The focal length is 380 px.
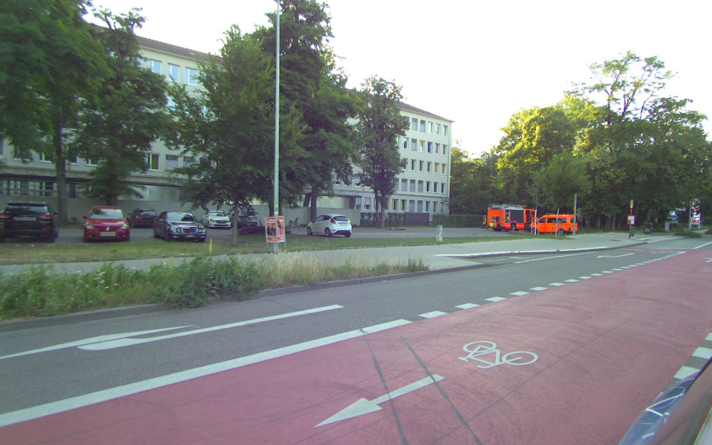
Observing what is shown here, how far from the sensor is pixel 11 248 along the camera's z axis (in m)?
12.5

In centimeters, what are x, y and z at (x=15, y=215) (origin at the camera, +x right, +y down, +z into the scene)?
(-1319, -26, 1466)

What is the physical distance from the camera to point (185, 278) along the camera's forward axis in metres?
6.73

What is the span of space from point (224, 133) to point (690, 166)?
166 feet

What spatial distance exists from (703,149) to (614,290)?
47167 mm

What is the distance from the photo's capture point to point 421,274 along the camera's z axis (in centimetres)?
1077

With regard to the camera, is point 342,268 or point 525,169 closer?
point 342,268

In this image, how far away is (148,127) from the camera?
3148 centimetres

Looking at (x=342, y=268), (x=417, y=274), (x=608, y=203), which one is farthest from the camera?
(x=608, y=203)

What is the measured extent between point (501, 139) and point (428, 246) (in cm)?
6052

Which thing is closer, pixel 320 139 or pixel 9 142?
pixel 9 142

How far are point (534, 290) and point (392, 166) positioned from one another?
31.8m

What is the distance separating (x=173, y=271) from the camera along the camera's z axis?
718 centimetres

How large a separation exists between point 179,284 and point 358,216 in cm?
3834

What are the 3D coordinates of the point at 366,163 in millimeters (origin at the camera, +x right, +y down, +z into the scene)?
(1141, -6241, 42420)

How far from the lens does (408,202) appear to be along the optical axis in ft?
202

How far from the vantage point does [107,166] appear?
28668 millimetres

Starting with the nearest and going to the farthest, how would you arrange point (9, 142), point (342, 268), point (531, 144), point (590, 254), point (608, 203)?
1. point (342, 268)
2. point (9, 142)
3. point (590, 254)
4. point (608, 203)
5. point (531, 144)

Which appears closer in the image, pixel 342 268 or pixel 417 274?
pixel 342 268

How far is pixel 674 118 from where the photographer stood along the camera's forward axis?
145 ft

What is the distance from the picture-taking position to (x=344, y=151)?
2296 cm

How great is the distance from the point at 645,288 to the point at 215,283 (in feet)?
30.3

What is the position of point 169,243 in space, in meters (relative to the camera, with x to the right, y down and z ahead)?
(-7.79, 0.84, 15.87)
